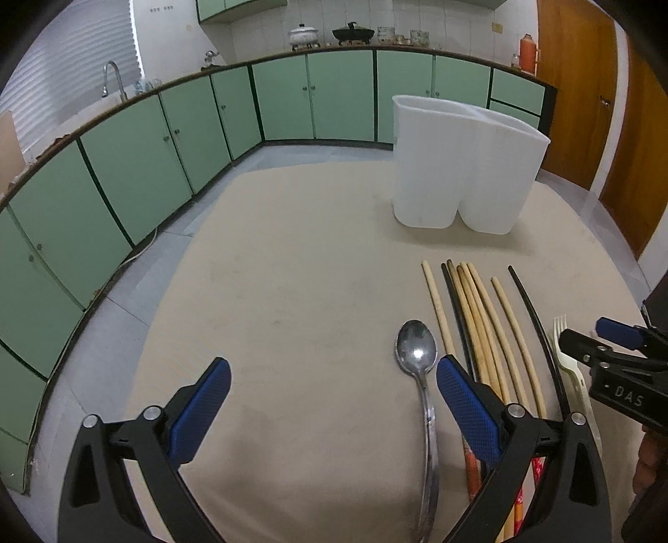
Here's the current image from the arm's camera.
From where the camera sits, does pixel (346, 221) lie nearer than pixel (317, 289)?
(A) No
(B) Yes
A
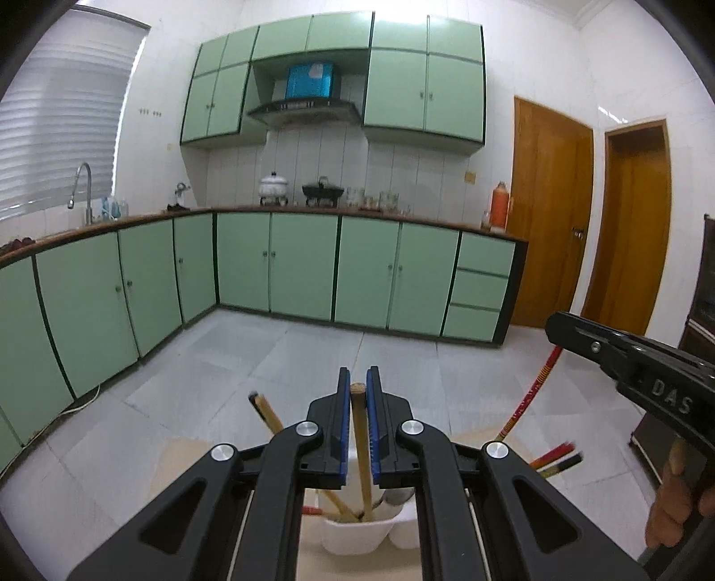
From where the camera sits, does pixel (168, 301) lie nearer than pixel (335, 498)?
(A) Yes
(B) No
B
